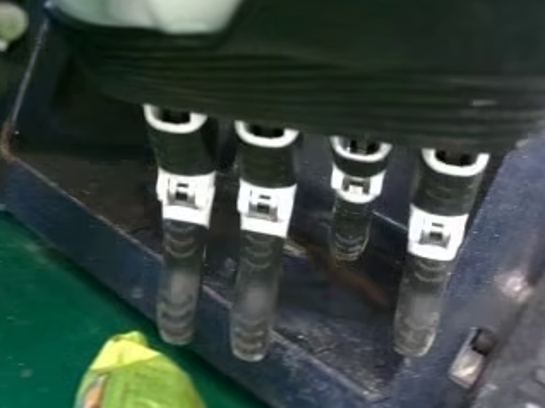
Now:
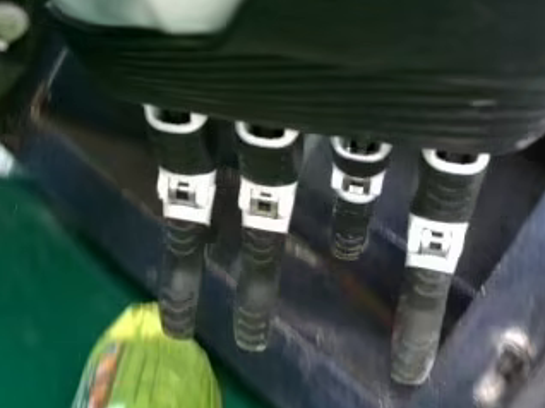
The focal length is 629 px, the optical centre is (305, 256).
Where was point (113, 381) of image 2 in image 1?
out of view
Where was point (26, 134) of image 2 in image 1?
out of view
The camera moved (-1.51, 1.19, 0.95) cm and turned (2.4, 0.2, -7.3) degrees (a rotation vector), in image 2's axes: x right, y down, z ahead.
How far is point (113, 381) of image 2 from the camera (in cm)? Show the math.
In image 1: out of view, so can't triangulate
Depth by eye ~ 17.5 cm
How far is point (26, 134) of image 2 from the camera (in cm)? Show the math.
In image 1: out of view, so can't triangulate
Depth by eye ~ 36.6 cm
